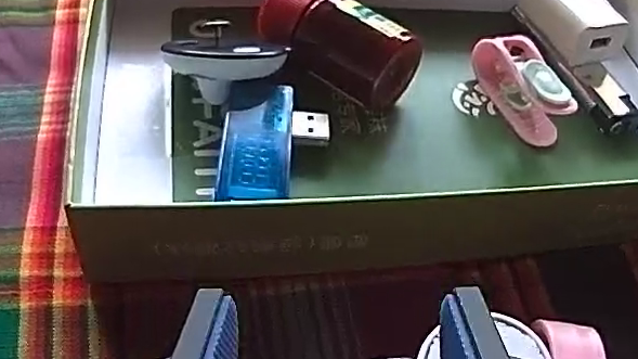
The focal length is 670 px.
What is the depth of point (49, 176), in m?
0.207
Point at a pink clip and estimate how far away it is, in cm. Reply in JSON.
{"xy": [519, 87], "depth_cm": 24.4}
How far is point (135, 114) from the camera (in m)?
0.229
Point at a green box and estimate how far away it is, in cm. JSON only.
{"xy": [291, 239], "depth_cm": 17.9}
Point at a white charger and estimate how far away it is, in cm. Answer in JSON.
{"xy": [573, 16], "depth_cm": 26.0}
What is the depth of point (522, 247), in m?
0.208
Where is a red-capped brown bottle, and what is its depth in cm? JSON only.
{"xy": [346, 43], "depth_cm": 23.0}
